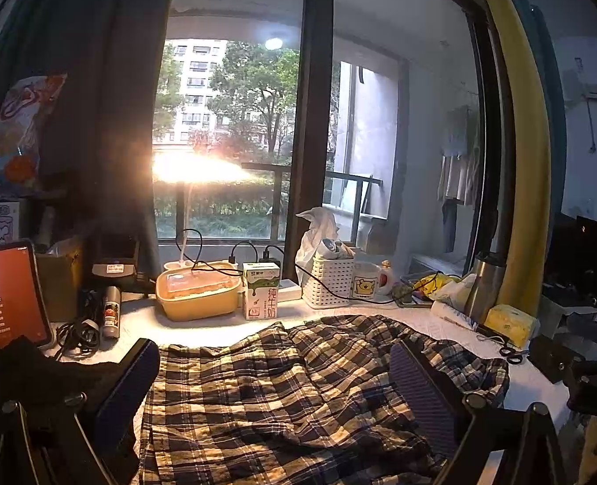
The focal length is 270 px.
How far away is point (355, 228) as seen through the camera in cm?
249.2

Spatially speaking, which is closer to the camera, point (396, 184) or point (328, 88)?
point (328, 88)

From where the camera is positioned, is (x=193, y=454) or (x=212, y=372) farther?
(x=212, y=372)

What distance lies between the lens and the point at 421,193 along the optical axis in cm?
218.1

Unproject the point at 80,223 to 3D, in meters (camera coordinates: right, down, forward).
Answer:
(-0.436, -0.048, 0.416)

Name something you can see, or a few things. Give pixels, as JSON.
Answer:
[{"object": "pants", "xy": [278, 418]}]

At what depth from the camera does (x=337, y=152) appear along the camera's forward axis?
8.778 ft

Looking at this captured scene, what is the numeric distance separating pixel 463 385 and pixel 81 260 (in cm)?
65.8

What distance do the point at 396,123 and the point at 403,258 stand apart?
1.28 m

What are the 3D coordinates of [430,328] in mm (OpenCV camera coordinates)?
(290, 179, 517)

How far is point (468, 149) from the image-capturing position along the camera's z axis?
5.013ft

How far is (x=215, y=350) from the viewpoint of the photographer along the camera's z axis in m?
0.37

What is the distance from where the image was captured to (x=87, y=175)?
0.41 meters

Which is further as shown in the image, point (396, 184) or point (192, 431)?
point (396, 184)

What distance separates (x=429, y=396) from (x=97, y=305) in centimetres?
49.0

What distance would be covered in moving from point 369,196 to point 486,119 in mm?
1736

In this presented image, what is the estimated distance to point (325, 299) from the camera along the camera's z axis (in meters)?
0.59

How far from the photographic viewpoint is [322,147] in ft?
2.17
